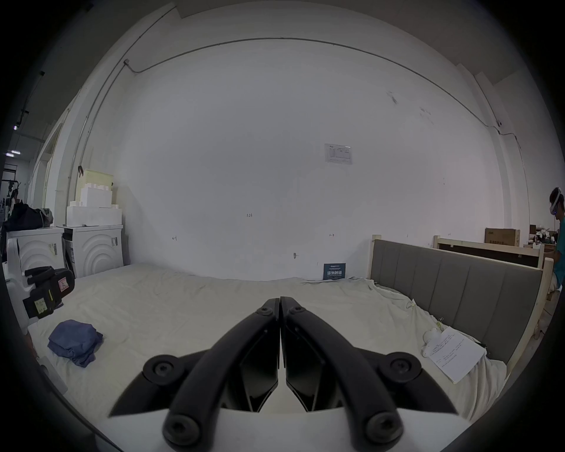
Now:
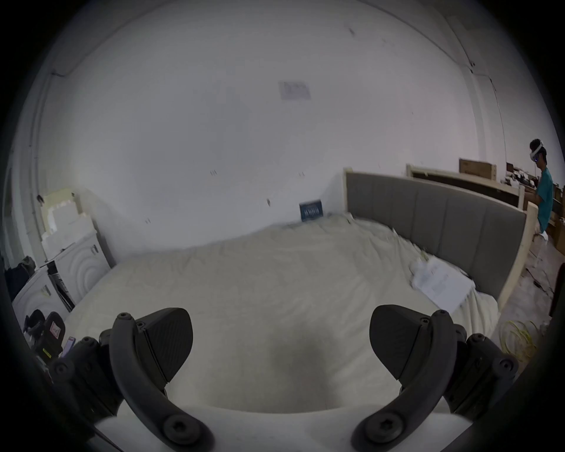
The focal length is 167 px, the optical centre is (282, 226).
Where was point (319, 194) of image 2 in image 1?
[345, 257]
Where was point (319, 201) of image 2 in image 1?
[343, 264]
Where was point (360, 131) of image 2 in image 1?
[392, 200]
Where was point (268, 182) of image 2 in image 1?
[298, 236]
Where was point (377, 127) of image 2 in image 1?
[409, 197]
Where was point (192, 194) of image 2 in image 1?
[224, 228]
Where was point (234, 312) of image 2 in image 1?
hidden
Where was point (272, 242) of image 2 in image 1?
[289, 294]
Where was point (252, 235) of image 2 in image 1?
[271, 283]
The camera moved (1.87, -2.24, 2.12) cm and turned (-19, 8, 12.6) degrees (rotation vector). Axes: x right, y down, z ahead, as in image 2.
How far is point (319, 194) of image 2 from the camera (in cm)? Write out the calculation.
In image 1: (345, 257)
Lens distortion: small
With the camera's turn undone = (345, 257) rotated by (19, -8, -12.6) degrees = (319, 190)
Disparity in y = 190 - 194 = -4 px, too small to triangulate
Estimated depth ≈ 126.2 cm
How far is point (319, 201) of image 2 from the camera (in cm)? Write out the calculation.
In image 1: (343, 264)
Lens distortion: small
With the camera's turn undone = (343, 264) rotated by (19, -8, -12.6) degrees = (318, 197)
Disparity in y = 197 - 201 = -4 px, too small to triangulate
Estimated depth ≈ 127.9 cm
